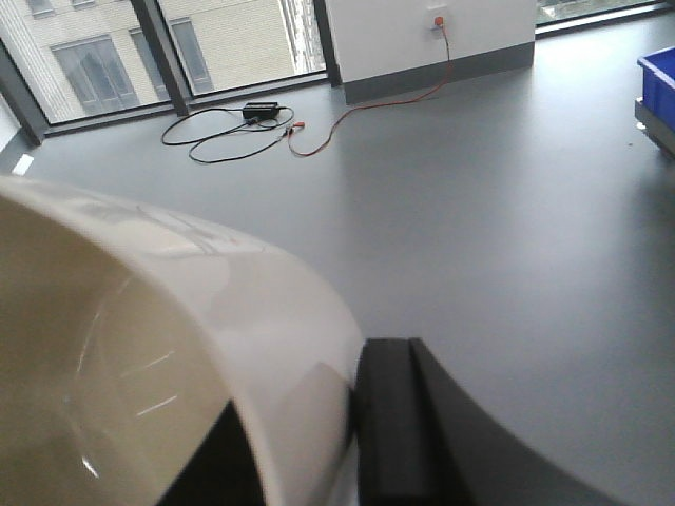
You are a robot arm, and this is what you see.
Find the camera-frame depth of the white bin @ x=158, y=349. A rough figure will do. Close to 0.18 meters.
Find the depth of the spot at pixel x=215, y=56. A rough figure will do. Close to 2.65 meters.
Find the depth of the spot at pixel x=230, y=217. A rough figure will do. Close to 1.97 meters.
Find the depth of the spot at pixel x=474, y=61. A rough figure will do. Close to 2.45 meters.
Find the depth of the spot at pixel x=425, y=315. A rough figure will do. Close to 1.43 meters.
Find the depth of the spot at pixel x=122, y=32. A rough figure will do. Close to 2.58 meters.
